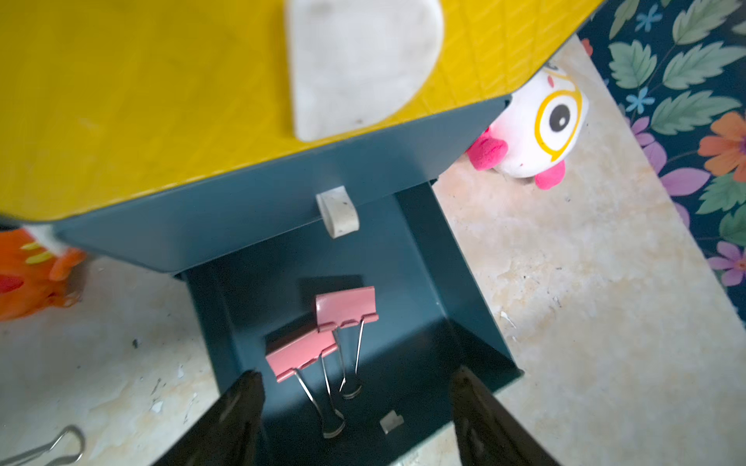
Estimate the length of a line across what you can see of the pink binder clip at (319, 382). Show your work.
True size: about 7.9 cm
Opposite edges: (293, 339), (345, 425)
Size in pixels = sqrt((345 - 293)^2 + (425 - 339)^2) = 100 px
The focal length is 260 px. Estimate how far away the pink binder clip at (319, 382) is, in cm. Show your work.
Depth = focal length * true size / size in pixels = 260 * 7.9 / 100 = 20.5 cm
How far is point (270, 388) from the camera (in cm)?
20.3
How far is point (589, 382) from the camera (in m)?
0.258
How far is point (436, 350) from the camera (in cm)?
23.5
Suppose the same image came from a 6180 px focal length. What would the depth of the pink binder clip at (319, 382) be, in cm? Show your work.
Depth = focal length * true size / size in pixels = 6180 * 7.9 / 100 = 488.2 cm
